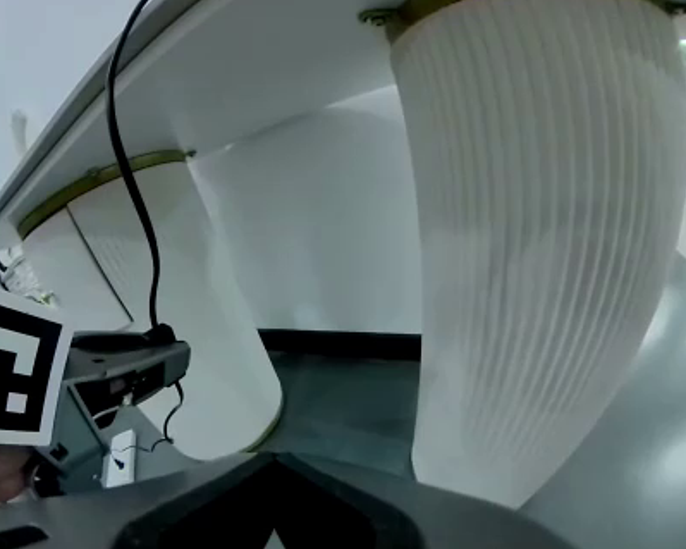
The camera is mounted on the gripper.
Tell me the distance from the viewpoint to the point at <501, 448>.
25.1 centimetres
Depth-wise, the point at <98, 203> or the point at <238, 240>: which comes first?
the point at <98, 203>
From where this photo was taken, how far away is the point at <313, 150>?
62.7 centimetres
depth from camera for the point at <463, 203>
22.2 centimetres
